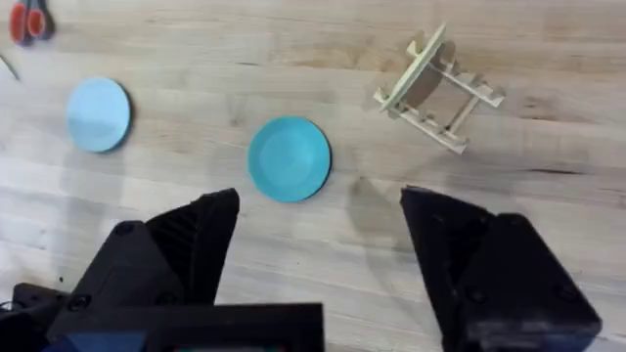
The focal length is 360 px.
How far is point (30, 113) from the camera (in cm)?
58.9
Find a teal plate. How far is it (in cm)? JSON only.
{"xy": [289, 159], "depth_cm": 48.0}
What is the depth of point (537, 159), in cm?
41.4
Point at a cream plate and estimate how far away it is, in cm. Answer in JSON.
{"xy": [415, 71], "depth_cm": 34.7}
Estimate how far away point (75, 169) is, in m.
0.566
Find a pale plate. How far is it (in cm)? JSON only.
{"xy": [99, 115], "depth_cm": 55.1}
